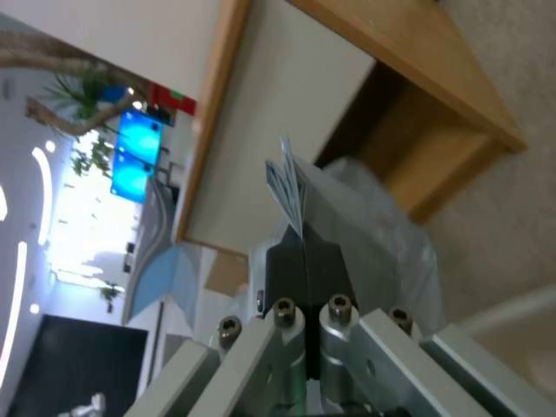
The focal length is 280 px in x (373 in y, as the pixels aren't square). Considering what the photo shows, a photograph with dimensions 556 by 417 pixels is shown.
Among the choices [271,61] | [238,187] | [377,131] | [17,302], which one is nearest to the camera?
[271,61]

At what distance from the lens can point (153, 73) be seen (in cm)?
72.7

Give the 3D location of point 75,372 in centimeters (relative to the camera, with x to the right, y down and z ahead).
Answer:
(-351.8, 210.4, 482.1)

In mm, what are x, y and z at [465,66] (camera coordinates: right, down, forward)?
(314, -182, 469)

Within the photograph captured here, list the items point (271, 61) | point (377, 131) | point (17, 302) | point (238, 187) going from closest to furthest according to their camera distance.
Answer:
point (271, 61), point (238, 187), point (377, 131), point (17, 302)

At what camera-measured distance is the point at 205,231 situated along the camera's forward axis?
533 mm

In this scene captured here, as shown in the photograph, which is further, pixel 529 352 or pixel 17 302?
pixel 17 302

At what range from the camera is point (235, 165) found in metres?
0.441

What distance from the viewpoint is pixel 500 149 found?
453 millimetres

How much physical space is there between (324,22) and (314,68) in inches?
1.95

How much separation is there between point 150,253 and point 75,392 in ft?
6.808

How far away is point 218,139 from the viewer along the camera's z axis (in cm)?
40.3

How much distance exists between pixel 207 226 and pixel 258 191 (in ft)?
0.380

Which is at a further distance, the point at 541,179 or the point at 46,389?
the point at 46,389

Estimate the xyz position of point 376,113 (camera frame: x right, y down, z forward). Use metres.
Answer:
(0.227, -0.167, 0.649)

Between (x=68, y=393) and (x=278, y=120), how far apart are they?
6.064m

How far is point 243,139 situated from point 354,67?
16.8cm

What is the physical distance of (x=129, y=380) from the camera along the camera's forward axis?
5118mm

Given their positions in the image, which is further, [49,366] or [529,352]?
[49,366]

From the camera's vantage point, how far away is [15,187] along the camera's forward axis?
13.147 feet

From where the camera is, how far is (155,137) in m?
5.758

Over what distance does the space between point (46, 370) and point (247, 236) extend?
5.942 meters

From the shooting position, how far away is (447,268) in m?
0.509
